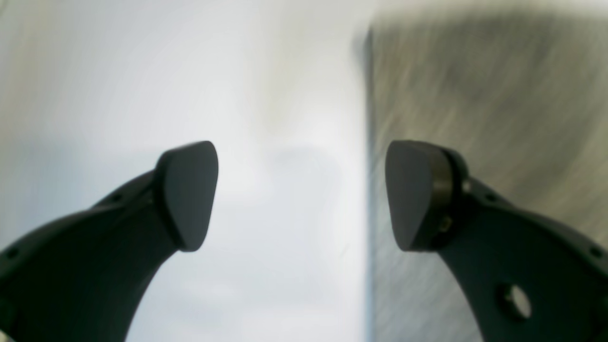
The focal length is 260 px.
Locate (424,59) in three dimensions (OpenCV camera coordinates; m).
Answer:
(0.068, -0.068, 0.152)

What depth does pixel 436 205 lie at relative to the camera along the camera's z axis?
0.224 ft

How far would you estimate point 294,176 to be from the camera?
16.5 cm

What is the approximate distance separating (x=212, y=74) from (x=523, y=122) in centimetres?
19.8

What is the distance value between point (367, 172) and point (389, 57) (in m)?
0.072

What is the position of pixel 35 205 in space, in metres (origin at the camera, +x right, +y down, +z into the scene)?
(-0.234, 0.027, 0.217)

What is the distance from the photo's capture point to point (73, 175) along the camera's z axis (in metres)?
0.211

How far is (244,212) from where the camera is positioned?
17.0cm

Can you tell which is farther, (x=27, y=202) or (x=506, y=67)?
(x=27, y=202)

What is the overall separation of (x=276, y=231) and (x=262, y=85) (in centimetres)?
9.9

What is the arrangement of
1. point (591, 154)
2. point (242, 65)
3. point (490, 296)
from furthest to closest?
point (242, 65), point (591, 154), point (490, 296)

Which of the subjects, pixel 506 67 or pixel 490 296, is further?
pixel 506 67

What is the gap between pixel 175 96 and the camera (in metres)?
0.195

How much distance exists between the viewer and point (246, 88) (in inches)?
7.13

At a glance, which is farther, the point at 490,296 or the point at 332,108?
the point at 332,108

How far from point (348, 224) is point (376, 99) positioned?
0.254 ft

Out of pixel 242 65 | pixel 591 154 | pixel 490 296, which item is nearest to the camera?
pixel 490 296

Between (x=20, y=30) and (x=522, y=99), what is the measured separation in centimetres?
44.3

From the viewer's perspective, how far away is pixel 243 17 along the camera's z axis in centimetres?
18.8

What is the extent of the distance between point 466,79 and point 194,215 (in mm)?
156

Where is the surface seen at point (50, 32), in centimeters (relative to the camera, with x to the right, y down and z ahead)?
(-25.0, -13.8, 24.4)

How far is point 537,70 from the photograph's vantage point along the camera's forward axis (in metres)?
0.137

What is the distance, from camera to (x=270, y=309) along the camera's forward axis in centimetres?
15.6
